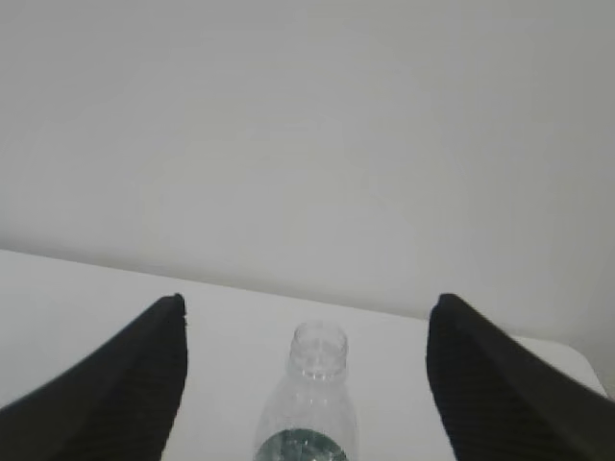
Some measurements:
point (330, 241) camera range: 55.8 cm.
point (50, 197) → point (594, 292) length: 65.0 cm.
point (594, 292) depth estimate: 53.1 cm.
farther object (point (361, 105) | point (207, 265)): Point (207, 265).
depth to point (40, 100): 52.7 cm.
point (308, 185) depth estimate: 52.9 cm.
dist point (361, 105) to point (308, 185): 10.8 cm.
